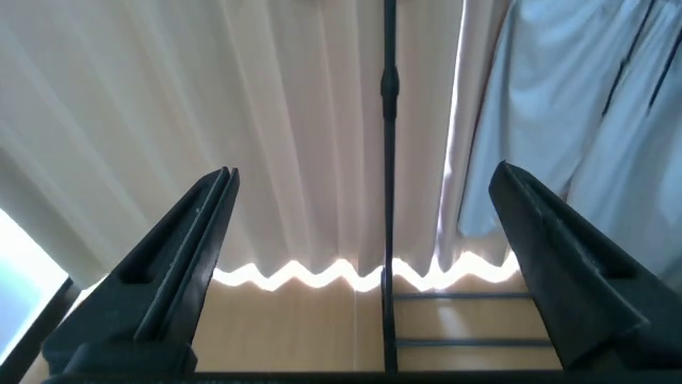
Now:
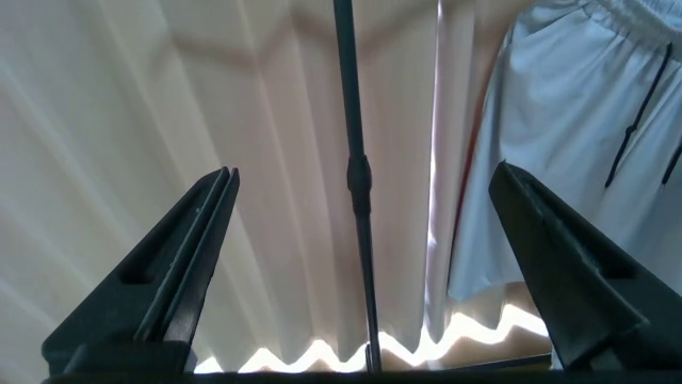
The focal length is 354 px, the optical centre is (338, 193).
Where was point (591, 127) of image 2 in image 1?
[588, 64]
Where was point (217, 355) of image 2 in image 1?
[257, 258]
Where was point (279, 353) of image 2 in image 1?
[308, 264]
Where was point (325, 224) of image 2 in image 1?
[359, 145]
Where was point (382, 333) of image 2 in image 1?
[396, 260]
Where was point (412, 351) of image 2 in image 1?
[422, 275]
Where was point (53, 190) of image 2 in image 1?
[153, 90]
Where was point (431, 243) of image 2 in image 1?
[447, 173]
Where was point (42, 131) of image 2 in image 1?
[153, 39]
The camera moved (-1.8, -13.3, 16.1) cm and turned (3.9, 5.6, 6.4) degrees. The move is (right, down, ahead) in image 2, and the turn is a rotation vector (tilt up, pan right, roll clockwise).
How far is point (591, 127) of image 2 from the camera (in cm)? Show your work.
Same point in image 1: (588, 64)
Lens distortion: small
With the camera's turn undone = (588, 64) rotated by (-3.9, -5.6, -6.4) degrees = (521, 74)
Shift in x = 521 − 591 = -70 px
Pixels from centre = 521 − 338 = 183 px
Depth = (focal length × move right − pixels from centre × move ahead) ÷ shift = (354 × (-1.8) − 183 × 16.1) ÷ (-70) = (-637.2 − 2946.3) ÷ (-70) = -3583.5 ÷ (-70) = 51.2 cm
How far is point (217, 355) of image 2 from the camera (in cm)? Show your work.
Same point in image 1: (257, 258)
Lens distortion: small
With the camera's turn undone = (257, 258) rotated by (-3.9, -5.6, -6.4) degrees = (228, 296)
Shift in y = 296 − 355 = -59 px
Pixels from centre = 296 − 193 = 103 px
Depth = (focal length × move down − pixels from centre × move ahead) ÷ shift = (354 × (-13.3) − 103 × 16.1) ÷ (-59) = (-4708.2 − 1658.3) ÷ (-59) = -6366.5 ÷ (-59) = 107.9 cm
